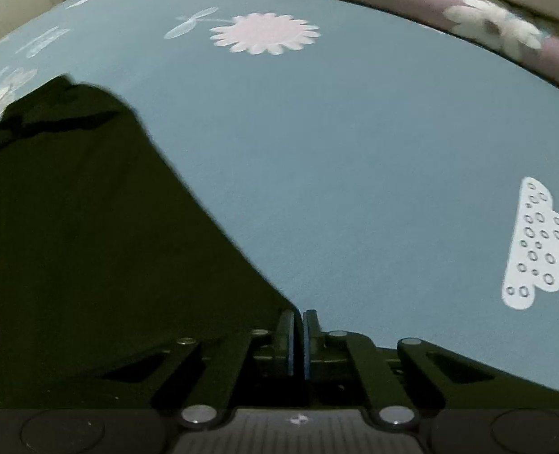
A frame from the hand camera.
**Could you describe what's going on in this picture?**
A dark piece of cloth lies on a blue fabric decorated with white shapes, including a flower. The dark gripper reaches in from the bottom edge, with its tips at the dark cloth. A strip of another fabric with pale flowers shows in the top right corner.

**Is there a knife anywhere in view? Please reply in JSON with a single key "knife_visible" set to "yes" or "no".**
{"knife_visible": "no"}

**Okay, the white cloud motif seen at 538,245 versus the blue bedsheet seen at 378,133: which one's closer to the camera? Reply in plain English.**
The white cloud motif, it seems.

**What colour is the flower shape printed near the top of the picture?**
The flower shape is white.

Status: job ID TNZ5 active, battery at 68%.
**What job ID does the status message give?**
The job ID is TNZ5.

